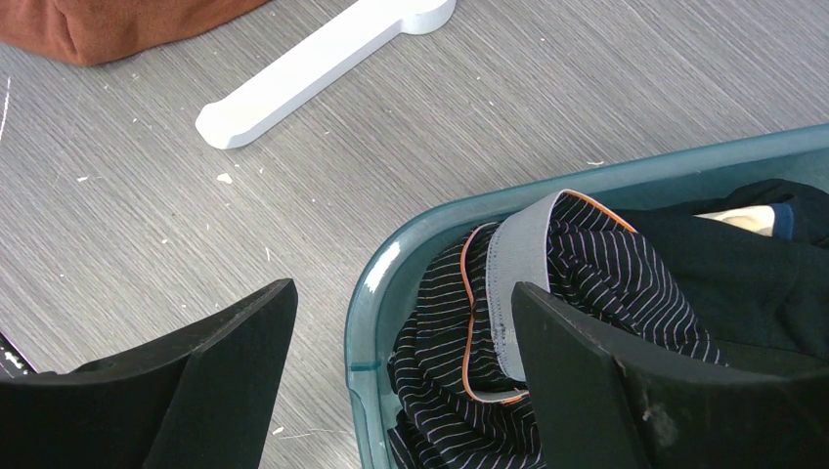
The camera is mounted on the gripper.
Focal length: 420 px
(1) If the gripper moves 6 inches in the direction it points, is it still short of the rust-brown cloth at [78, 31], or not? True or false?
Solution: true
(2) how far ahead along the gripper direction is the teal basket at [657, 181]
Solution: Still 3.4 inches.
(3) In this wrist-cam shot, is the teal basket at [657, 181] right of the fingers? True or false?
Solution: true
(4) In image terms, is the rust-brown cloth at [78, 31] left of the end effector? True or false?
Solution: true
